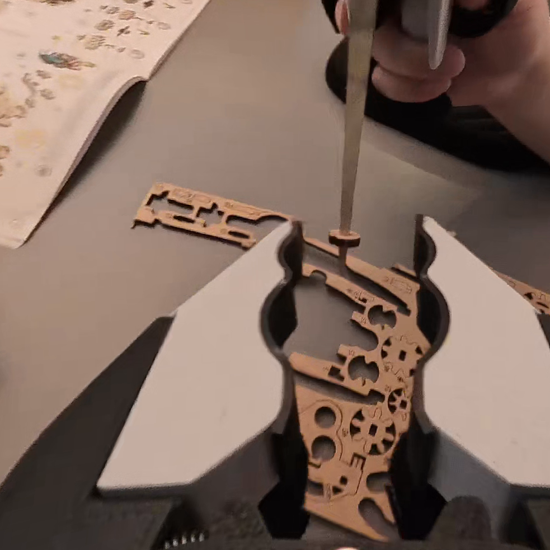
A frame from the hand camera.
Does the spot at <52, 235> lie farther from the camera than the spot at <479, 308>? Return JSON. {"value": true}
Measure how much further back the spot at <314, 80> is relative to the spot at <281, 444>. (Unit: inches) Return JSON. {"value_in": 11.1}
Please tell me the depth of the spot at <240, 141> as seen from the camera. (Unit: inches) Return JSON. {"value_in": 12.2}
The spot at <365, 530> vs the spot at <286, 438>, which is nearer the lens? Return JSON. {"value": "spot at <286, 438>"}
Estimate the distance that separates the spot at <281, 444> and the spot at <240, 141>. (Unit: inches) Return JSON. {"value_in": 10.4}
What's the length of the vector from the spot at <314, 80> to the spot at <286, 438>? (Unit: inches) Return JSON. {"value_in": 13.3}
